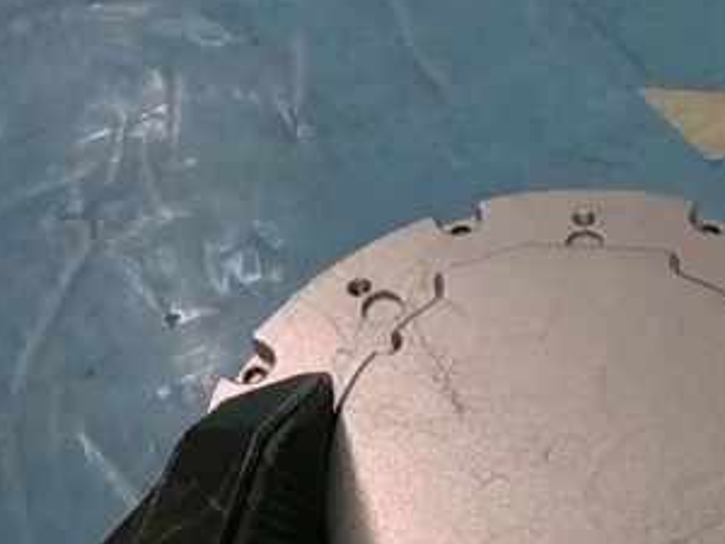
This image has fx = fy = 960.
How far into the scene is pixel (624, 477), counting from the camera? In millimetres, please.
~91 millimetres
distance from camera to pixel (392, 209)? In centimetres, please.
~19.1 centimetres
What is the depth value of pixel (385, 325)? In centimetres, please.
~11.7 centimetres
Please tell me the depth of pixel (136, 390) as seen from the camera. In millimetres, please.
~168 millimetres
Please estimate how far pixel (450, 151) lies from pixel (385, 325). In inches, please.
~3.5 inches
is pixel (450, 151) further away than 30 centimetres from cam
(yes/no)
No
